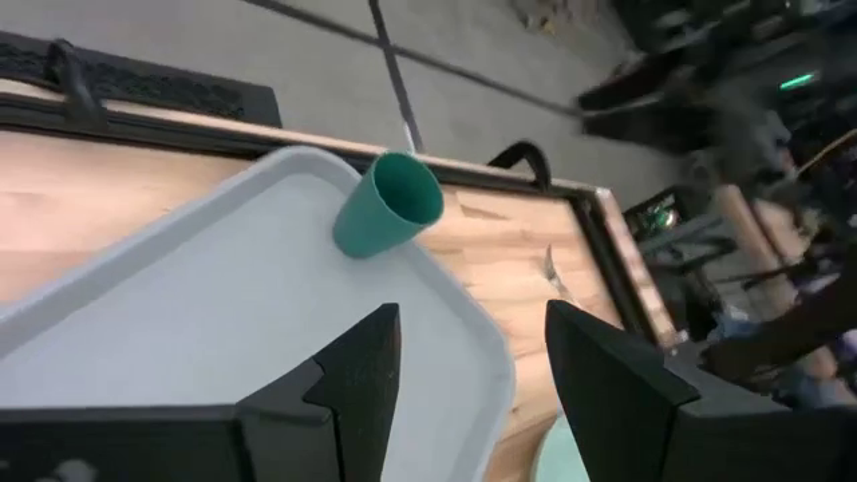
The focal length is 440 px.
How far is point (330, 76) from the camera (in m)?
1.887
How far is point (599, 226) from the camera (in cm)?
82.0
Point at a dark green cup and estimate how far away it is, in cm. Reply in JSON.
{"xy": [384, 216], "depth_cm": 37.4}
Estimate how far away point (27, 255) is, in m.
0.290
